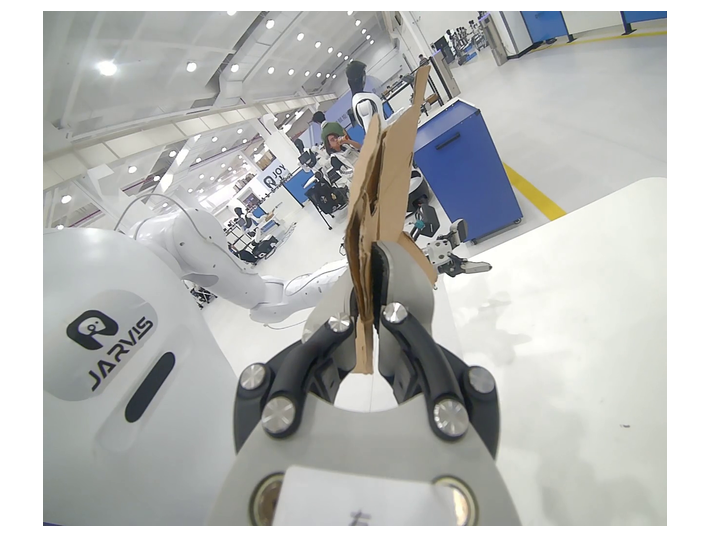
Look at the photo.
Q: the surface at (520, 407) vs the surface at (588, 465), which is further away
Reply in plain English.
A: The surface at (520, 407) lies farther out.
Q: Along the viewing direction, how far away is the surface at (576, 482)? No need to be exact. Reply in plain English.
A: About 282 mm from the camera.
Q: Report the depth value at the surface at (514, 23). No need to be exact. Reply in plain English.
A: 4040 mm from the camera.
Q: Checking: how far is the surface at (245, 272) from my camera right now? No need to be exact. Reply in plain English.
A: Around 481 mm.
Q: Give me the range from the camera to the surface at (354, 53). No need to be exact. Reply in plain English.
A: I'd estimate 5547 mm.
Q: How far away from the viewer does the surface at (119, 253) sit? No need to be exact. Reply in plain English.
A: 235 mm.
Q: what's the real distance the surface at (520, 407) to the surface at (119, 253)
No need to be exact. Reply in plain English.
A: Roughly 615 mm in a straight line.
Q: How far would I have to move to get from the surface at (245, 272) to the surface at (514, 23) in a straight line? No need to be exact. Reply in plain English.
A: Roughly 6516 mm.
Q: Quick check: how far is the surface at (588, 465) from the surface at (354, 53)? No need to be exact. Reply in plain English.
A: Close to 7505 mm.
